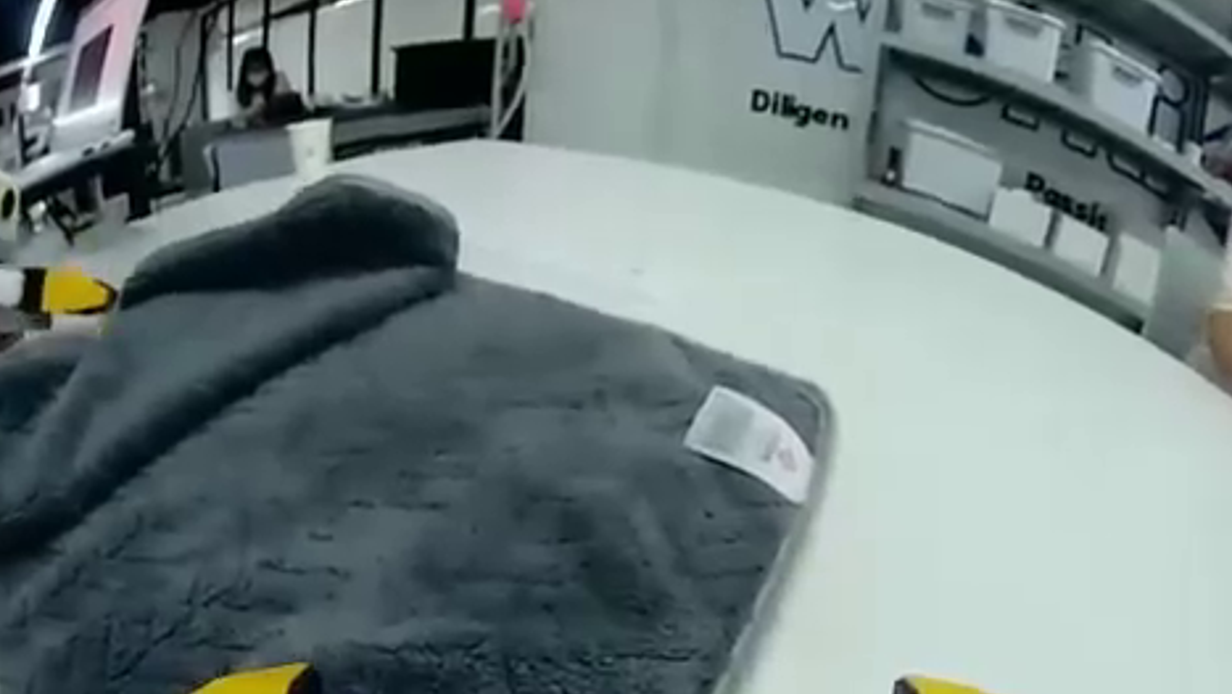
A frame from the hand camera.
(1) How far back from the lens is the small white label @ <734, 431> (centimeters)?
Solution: ~21.3 centimeters
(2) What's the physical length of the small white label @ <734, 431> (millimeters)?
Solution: ~50 millimeters
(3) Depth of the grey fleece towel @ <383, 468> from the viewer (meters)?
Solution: ~0.187 meters
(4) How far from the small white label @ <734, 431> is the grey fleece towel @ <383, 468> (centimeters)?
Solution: ~13.2 centimeters
